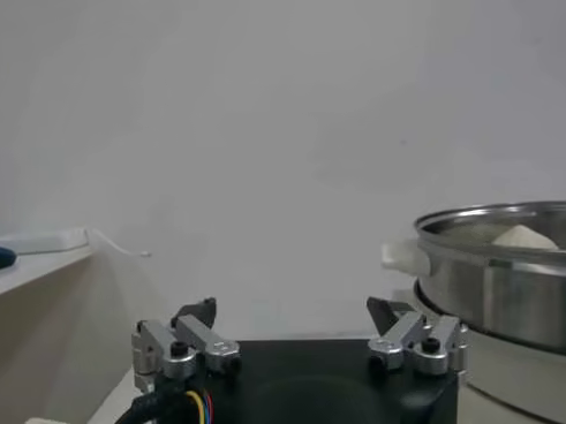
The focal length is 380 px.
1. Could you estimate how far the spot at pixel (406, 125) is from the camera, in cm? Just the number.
62.9
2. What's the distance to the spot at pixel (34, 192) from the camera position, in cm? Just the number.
63.5
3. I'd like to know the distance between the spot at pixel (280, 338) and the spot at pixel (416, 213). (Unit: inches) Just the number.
12.5
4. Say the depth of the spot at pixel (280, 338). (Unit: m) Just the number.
0.666
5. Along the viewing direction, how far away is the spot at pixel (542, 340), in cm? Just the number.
26.6
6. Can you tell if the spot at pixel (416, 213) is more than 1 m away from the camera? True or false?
False
